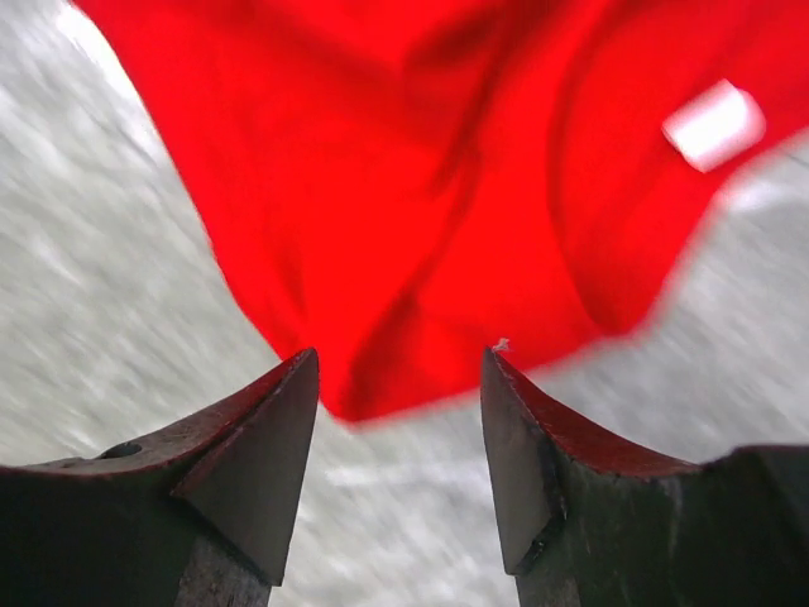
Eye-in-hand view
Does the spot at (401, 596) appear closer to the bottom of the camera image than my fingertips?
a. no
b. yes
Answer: b
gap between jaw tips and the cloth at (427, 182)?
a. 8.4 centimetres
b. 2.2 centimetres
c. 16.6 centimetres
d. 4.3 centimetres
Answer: a
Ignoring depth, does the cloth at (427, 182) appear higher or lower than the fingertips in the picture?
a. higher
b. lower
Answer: a
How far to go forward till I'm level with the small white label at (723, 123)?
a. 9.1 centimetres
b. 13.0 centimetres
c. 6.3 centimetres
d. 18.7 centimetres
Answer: a
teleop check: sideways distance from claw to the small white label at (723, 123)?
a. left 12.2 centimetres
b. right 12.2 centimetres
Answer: b
